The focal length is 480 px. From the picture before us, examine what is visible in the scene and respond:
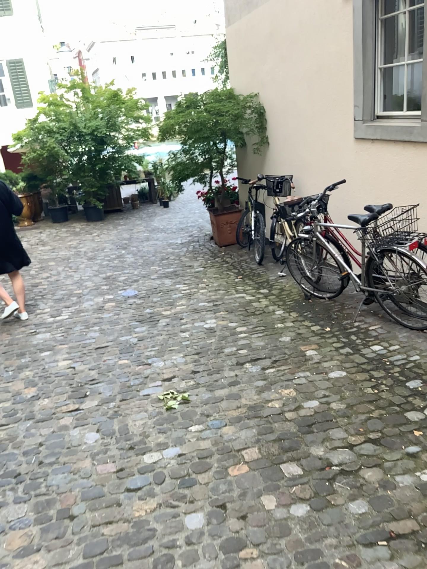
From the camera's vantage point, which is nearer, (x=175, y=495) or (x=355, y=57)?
(x=175, y=495)

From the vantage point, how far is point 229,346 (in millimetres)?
3775

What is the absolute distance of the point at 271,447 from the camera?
245cm

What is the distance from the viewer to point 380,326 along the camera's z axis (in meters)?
3.82

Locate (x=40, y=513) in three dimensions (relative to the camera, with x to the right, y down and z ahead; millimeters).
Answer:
(-771, 1052, 2131)

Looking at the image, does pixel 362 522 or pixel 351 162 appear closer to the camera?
pixel 362 522

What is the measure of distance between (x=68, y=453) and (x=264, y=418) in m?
1.09

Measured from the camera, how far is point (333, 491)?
82.8 inches

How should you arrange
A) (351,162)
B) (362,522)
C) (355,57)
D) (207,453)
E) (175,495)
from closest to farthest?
(362,522) < (175,495) < (207,453) < (355,57) < (351,162)

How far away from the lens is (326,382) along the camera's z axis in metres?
3.05

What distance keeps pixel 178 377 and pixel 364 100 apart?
2.93 metres

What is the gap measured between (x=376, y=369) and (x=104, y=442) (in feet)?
5.84

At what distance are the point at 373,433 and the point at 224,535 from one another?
3.29 ft

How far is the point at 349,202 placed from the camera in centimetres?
482

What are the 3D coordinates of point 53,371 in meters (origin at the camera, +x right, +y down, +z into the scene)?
(-1.20, 0.70, 3.60)

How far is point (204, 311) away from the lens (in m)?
4.64

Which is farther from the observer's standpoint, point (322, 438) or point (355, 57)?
point (355, 57)

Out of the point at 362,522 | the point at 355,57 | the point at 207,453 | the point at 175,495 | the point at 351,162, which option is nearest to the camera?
the point at 362,522

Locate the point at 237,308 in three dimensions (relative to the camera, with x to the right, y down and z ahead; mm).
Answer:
(246, 297, 4609)

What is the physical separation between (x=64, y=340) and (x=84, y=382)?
96 centimetres

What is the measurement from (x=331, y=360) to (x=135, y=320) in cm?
199

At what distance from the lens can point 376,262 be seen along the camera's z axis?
382 centimetres

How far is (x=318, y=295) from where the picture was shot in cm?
460
